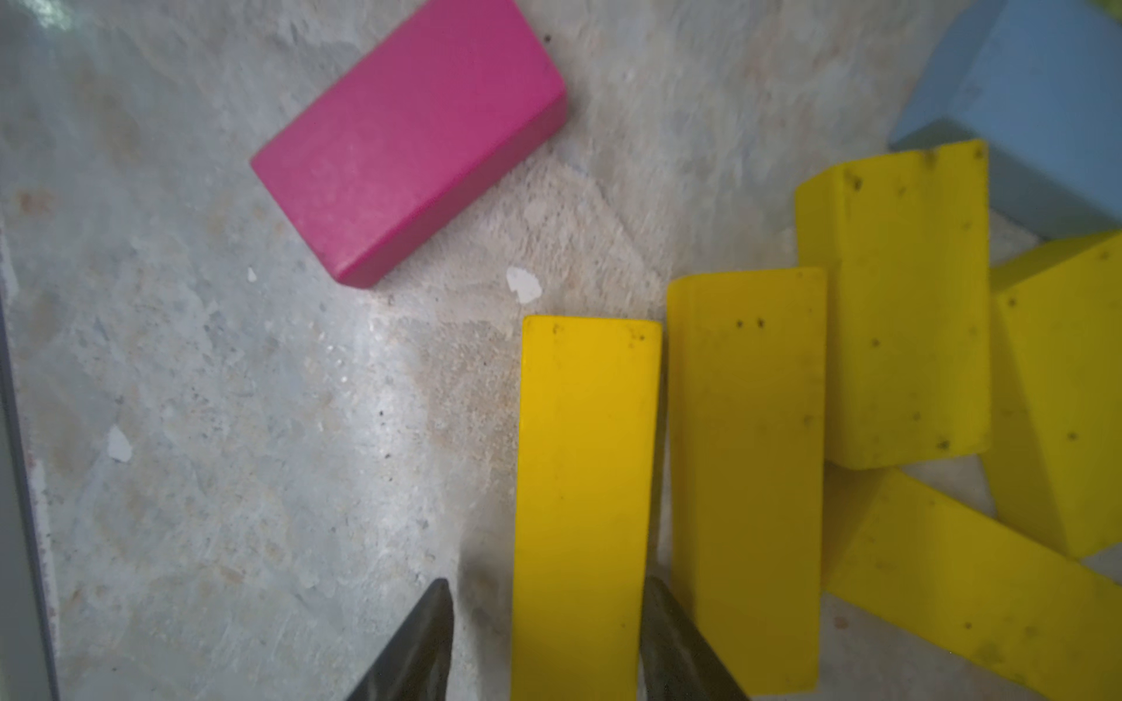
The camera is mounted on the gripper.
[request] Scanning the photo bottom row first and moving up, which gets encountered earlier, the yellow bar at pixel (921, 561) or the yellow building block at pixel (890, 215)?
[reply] the yellow bar
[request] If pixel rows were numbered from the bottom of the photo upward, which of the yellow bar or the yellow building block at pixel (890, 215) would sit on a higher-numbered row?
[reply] the yellow building block
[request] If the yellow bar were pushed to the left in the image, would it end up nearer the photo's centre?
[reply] yes
